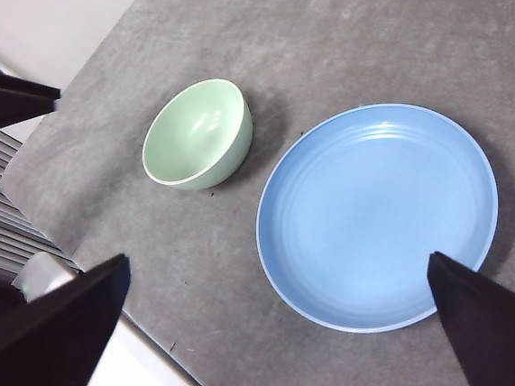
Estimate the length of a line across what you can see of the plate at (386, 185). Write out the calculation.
Actual size ≈ 19.3 cm
Edge pixels: (287, 303), (463, 130)
Size in the image = √((463 - 287)² + (303 - 130)²) = 247 px
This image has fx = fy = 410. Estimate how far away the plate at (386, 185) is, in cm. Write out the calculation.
Depth = focal length × actual size / size in the image = 410 × 19.3 / 247 = 32.0 cm
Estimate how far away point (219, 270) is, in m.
0.400
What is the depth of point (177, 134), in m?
0.520
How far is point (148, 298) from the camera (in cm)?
42.5
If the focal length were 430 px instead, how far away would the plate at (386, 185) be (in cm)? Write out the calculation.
Depth = focal length × actual size / size in the image = 430 × 19.3 / 247 = 33.6 cm
